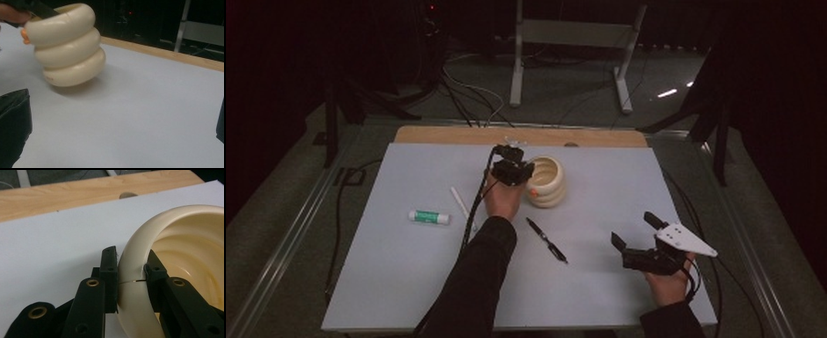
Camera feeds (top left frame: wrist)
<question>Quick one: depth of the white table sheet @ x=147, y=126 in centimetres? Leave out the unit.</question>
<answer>25.2</answer>
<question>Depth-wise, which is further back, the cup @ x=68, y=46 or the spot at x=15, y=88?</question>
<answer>spot at x=15, y=88</answer>
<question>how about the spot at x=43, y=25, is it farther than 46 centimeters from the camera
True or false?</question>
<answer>false</answer>
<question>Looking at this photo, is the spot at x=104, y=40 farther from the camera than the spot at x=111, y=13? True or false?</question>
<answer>false</answer>
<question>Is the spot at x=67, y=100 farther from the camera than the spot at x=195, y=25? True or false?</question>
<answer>false</answer>
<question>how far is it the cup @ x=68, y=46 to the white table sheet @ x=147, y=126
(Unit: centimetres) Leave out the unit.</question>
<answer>14.7</answer>
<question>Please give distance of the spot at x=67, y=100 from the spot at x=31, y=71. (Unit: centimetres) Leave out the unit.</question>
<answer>12.0</answer>
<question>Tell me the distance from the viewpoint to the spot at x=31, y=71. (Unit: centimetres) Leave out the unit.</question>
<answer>35.9</answer>
